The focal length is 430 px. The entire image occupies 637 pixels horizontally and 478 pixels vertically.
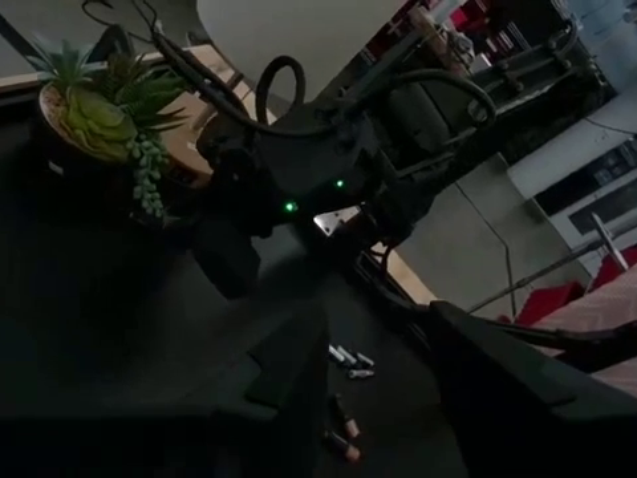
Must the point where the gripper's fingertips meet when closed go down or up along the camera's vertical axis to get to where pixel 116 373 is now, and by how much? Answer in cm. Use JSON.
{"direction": "down", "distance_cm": 9.0}

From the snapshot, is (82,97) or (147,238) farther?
(147,238)

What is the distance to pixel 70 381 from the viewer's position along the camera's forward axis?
328 millimetres

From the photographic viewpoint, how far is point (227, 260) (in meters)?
0.335

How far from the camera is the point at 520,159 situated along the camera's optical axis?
515.5 centimetres

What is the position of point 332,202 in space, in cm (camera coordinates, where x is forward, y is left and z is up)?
(33.9, -1.1, 2.9)

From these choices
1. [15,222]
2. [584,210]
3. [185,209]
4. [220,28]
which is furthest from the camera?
[584,210]

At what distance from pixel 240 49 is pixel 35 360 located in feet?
1.035

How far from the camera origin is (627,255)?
58.85 inches

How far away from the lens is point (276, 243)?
594 mm

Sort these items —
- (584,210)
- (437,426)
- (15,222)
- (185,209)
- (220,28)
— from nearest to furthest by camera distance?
(15,222) < (220,28) < (185,209) < (437,426) < (584,210)

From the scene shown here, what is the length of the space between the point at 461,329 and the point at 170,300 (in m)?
0.387

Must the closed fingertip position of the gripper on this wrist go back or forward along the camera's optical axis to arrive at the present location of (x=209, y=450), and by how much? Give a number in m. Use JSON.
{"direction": "back", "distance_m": 0.074}

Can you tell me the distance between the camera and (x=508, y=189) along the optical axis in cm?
510.6

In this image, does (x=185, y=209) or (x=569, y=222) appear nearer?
(x=185, y=209)

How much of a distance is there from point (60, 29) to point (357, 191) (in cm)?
197.6

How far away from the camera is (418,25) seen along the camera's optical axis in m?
2.353

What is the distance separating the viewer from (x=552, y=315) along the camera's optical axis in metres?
1.413

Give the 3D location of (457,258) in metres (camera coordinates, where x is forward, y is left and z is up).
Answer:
(3.369, -1.104, -0.153)

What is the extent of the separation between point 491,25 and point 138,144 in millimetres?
3526

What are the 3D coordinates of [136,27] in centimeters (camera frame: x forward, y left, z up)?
(216.0, 90.1, 104.8)

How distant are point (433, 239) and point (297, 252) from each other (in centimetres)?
278.3

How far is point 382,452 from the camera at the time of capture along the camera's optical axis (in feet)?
1.704

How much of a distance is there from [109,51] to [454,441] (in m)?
0.726

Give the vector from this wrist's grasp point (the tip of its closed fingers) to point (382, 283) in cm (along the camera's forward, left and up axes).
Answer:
(59.2, -9.1, -5.3)

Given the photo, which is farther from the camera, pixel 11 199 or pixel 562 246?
pixel 562 246

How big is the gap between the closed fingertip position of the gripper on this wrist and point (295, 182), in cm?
21.6
